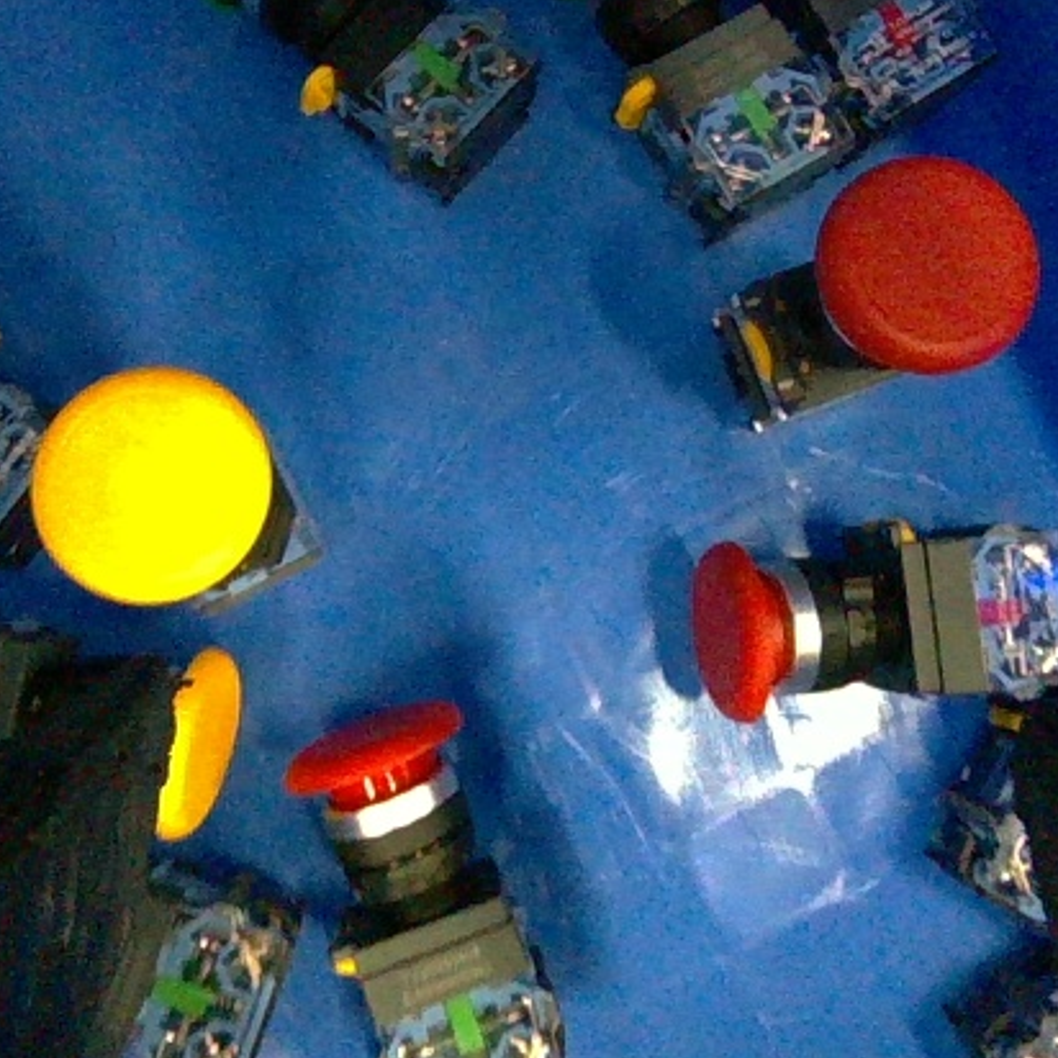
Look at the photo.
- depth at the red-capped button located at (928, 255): 17 cm.
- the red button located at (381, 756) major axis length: 4 cm.
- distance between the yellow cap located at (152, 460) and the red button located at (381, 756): 7 cm.
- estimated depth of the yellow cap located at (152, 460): 16 cm.
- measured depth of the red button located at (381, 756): 20 cm.
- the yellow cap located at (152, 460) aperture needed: 4 cm.
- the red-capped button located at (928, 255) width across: 4 cm.
